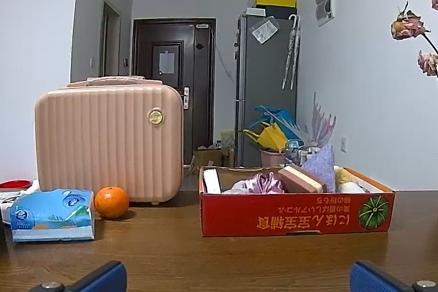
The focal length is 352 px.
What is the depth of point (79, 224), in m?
0.491
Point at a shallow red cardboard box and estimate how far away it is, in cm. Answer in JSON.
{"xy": [296, 220], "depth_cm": 55.4}
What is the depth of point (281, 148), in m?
2.783
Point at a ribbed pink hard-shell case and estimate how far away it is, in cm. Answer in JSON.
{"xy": [108, 143], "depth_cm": 64.7}
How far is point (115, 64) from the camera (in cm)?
401.5
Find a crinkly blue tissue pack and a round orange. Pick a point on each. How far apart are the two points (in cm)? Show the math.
Crinkly blue tissue pack: at (51, 215), depth ≈ 47.3 cm
Round orange: at (111, 203), depth ≈ 59.5 cm
Offset across the image ≈ 5.6 cm
Depth offset = 59.5 - 47.3 = 12.2 cm
Straight-line distance = sqrt(offset across the image^2 + depth offset^2) = sqrt(5.6^2 + 12.2^2) = 13.4 cm
